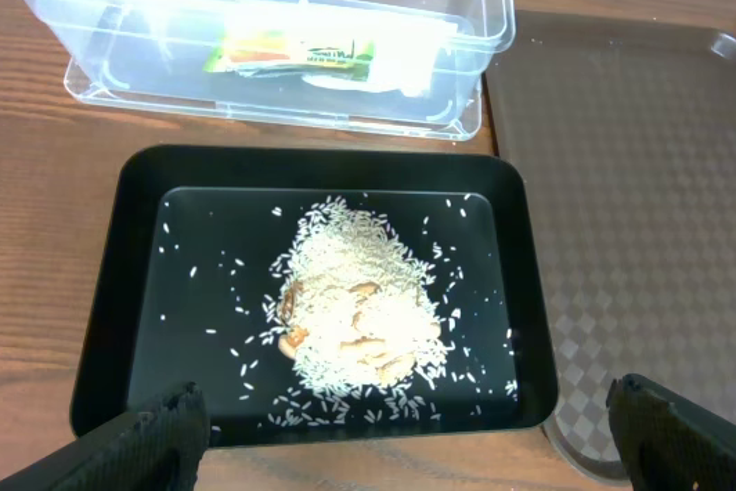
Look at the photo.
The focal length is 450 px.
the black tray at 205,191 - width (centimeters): 18.8
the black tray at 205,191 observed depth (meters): 0.327
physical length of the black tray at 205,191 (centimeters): 27.1
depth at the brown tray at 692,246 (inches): 14.6
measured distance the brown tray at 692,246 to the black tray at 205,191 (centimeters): 38.9
